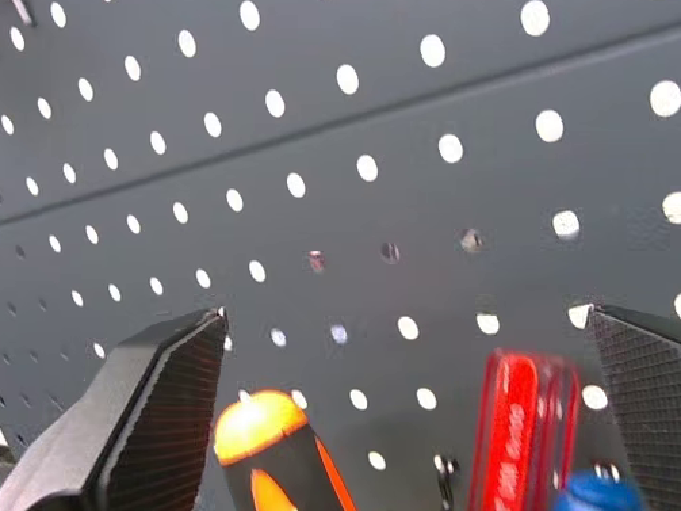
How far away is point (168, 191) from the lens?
0.696 feet

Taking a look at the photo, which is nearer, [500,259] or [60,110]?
[500,259]

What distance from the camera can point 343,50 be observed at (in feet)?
0.547

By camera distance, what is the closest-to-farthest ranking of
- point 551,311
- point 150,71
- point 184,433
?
point 184,433 < point 551,311 < point 150,71

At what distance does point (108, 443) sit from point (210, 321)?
3.6 cm

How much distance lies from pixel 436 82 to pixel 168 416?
4.84 inches

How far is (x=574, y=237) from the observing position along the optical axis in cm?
15.1

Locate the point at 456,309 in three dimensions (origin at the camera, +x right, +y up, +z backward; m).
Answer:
(0.038, -0.018, -0.172)

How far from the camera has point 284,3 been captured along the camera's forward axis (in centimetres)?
17.0

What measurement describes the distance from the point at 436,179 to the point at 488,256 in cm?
2.9

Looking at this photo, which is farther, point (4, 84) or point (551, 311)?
point (4, 84)

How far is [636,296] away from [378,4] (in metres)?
0.114

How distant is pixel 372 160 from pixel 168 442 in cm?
11.9

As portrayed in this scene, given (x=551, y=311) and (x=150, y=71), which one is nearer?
(x=551, y=311)

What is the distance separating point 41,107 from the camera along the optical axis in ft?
0.742

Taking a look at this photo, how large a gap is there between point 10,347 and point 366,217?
22.9cm

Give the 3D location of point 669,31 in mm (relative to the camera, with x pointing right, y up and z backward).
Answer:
(82, 56, -129)

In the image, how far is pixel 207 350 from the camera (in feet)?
0.306

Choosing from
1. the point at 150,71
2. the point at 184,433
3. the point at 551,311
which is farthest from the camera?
the point at 150,71

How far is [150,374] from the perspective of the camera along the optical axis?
2.88 inches

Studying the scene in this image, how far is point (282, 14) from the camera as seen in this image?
172 millimetres

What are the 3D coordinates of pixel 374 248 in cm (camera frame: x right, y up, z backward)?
(1.1, 0.2, -18.0)

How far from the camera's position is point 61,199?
0.783 ft
